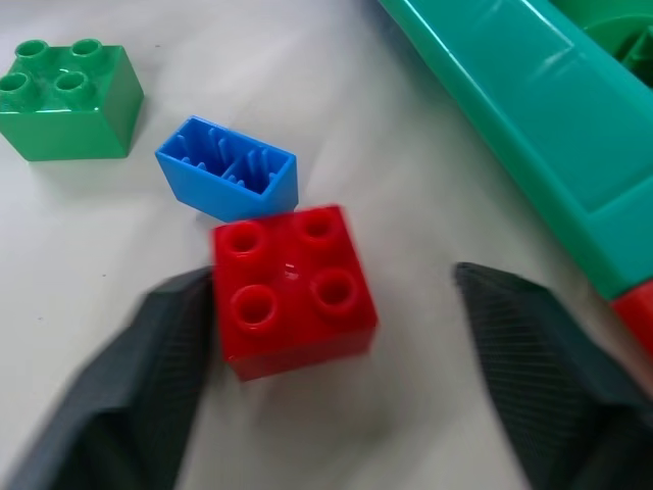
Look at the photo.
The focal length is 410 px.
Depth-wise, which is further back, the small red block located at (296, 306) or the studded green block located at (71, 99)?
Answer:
studded green block
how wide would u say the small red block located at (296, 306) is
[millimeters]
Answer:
31
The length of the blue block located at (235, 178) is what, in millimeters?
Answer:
38
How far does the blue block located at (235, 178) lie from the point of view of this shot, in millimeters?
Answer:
103
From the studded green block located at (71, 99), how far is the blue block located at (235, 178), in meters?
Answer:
0.053
